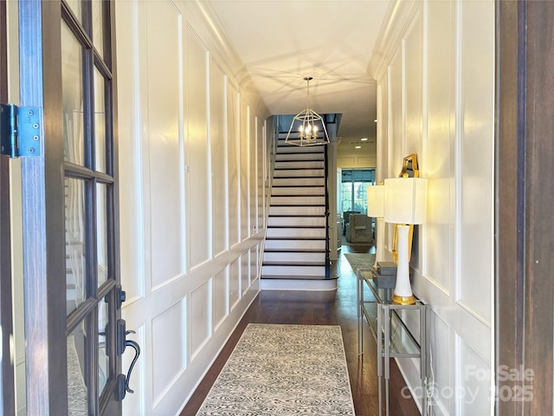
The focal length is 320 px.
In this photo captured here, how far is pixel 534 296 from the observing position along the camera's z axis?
694 mm

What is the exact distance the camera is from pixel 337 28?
9.07ft

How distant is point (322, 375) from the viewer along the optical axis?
2584mm

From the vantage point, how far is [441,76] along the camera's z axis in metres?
1.73

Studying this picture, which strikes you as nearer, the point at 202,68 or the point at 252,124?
the point at 202,68

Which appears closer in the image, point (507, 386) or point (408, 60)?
point (507, 386)

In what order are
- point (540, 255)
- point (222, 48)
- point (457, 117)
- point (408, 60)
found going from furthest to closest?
point (222, 48), point (408, 60), point (457, 117), point (540, 255)

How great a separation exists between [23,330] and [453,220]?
1.71 m

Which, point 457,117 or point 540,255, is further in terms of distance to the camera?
point 457,117

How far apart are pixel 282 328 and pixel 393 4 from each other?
3.26m

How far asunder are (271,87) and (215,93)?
5.37 ft

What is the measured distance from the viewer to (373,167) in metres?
11.3

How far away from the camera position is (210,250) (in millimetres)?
2756

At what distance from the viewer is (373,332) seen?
2.39 metres

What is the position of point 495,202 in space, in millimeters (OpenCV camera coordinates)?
(548, -14, 797)

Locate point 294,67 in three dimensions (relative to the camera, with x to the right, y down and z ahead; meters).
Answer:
(0.20, -1.59, 3.59)

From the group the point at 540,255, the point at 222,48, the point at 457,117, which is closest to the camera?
the point at 540,255

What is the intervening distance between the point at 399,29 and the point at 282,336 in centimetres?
304

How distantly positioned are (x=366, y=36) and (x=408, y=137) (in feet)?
3.88

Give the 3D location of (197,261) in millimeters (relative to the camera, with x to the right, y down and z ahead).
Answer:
(-614, 413, 2465)

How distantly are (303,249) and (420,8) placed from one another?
426 cm

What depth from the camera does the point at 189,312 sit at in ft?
7.49

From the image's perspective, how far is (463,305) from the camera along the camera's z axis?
1.49 metres
